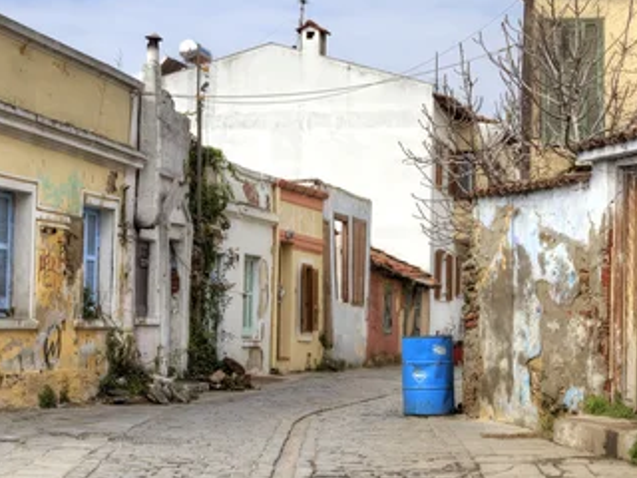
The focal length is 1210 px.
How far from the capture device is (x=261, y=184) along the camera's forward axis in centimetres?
2526

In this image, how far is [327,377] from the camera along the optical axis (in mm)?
25732

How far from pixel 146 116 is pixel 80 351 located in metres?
4.12

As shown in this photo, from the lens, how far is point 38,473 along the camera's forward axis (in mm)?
9832

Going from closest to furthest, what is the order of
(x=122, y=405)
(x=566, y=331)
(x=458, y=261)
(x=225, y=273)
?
1. (x=566, y=331)
2. (x=122, y=405)
3. (x=225, y=273)
4. (x=458, y=261)

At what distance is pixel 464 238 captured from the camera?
56.8 ft

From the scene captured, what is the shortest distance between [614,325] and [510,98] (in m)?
9.71

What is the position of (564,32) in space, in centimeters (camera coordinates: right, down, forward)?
(405, -340, 2017)

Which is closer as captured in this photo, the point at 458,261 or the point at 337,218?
the point at 337,218

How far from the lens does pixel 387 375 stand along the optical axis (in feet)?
91.8

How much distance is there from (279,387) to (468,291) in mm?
7215

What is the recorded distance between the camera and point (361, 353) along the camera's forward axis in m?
31.9

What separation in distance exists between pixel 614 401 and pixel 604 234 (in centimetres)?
170

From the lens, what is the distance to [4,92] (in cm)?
1457

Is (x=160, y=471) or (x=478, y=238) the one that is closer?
(x=160, y=471)

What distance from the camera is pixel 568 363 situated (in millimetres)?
12892

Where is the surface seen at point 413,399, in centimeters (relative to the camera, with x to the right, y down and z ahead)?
(121, 205, 1543)

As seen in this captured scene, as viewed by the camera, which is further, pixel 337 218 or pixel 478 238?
pixel 337 218

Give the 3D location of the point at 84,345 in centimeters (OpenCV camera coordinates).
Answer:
(-325, 148, 1665)

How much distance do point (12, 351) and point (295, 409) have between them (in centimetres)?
416

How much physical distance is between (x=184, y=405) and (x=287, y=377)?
8221mm

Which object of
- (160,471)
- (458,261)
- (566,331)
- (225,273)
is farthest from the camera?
(458,261)

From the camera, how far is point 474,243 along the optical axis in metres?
15.3
